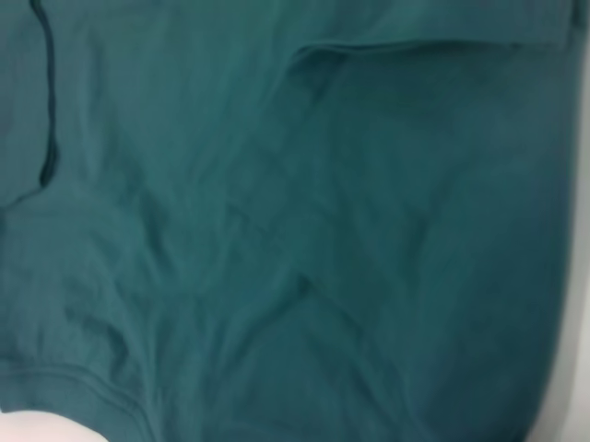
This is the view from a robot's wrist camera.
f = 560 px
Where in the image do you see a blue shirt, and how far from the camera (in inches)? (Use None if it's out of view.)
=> (x=277, y=230), 10 inches
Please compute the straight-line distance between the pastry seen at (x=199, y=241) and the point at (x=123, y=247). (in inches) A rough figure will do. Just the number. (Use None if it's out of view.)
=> None
